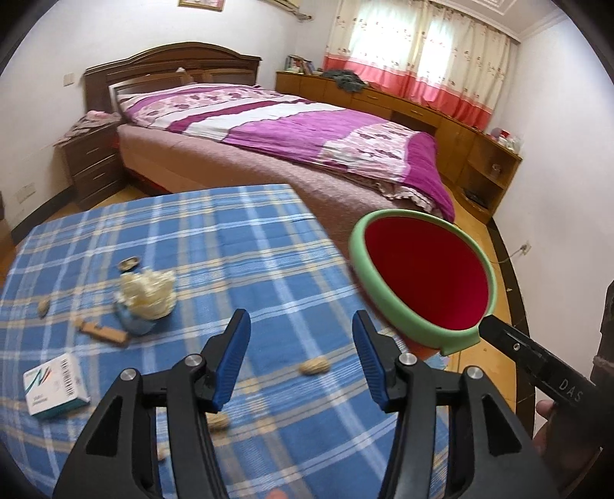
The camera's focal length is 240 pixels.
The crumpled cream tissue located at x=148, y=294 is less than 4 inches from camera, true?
No.
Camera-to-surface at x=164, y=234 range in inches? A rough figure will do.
11 inches.
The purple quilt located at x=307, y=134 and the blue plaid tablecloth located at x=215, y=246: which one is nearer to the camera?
The blue plaid tablecloth.
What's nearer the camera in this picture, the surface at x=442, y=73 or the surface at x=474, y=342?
The surface at x=474, y=342.
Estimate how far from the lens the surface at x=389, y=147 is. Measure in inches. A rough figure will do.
40 inches.
